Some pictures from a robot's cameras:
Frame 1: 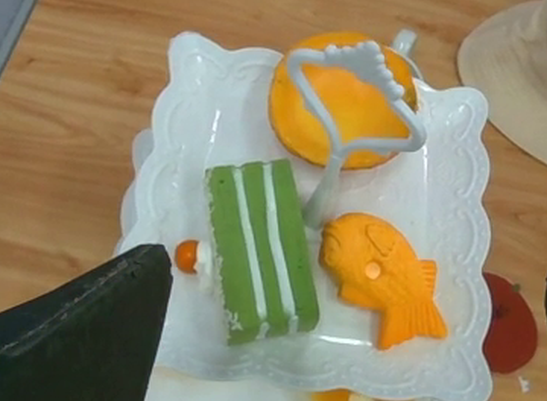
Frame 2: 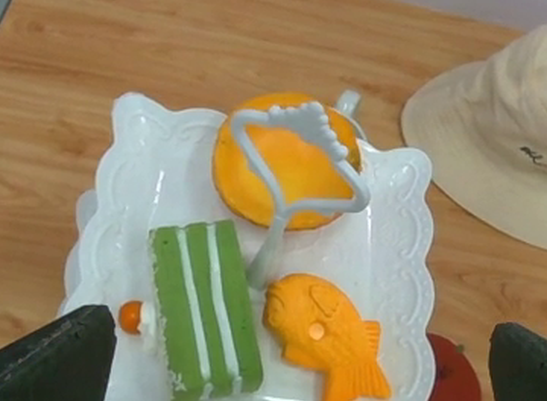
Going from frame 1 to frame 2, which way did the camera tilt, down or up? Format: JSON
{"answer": "up"}
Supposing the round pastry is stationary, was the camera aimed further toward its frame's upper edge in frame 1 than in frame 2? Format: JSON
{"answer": "no"}
